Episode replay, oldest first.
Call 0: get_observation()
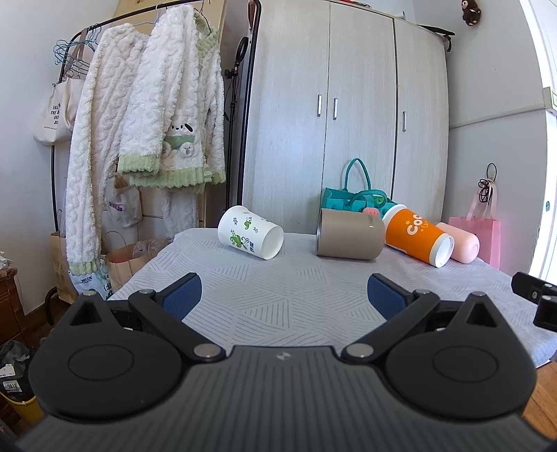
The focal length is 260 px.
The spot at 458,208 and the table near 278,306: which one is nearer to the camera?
the table near 278,306
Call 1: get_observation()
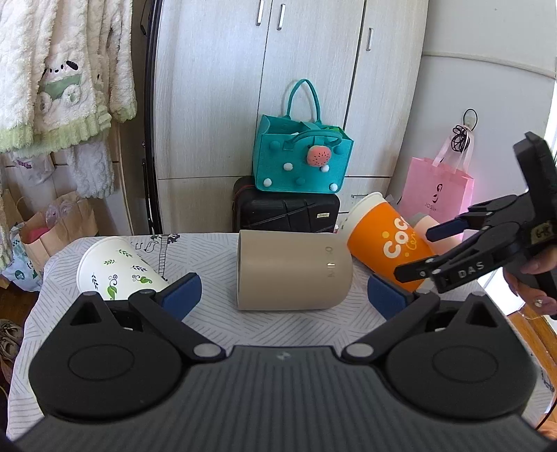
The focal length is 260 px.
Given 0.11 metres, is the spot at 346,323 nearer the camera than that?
nope
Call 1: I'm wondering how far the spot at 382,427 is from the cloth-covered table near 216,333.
0.208 metres
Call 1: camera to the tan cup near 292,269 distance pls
0.215 metres
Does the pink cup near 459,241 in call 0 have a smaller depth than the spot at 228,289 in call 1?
nope
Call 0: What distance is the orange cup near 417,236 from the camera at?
0.410 metres
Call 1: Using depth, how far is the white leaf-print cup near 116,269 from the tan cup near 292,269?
0.151 metres
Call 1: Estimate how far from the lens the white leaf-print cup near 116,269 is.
0.182 metres
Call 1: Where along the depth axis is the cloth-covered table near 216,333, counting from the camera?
0.214 metres
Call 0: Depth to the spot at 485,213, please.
0.860 metres
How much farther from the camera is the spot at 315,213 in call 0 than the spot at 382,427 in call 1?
1.113 metres
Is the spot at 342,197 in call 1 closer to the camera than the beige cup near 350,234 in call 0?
nope
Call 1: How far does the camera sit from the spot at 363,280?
0.305 metres
